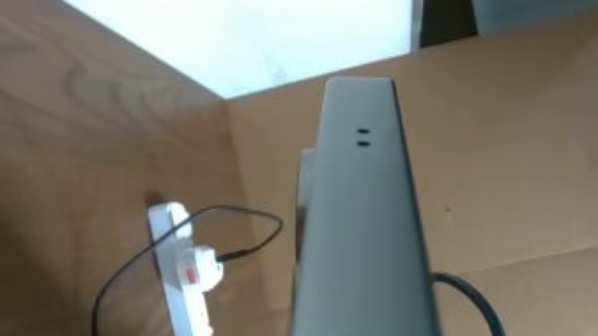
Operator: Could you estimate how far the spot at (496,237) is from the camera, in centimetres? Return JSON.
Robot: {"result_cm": 99.6}
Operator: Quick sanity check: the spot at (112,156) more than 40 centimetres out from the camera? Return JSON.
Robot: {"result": true}
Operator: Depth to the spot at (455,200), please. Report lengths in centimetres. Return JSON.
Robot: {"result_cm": 101.3}
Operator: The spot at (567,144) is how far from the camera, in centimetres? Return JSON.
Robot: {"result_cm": 97.3}
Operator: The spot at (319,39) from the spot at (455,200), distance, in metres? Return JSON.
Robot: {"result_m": 0.398}
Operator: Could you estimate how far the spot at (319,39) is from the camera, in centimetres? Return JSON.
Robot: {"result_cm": 81.2}
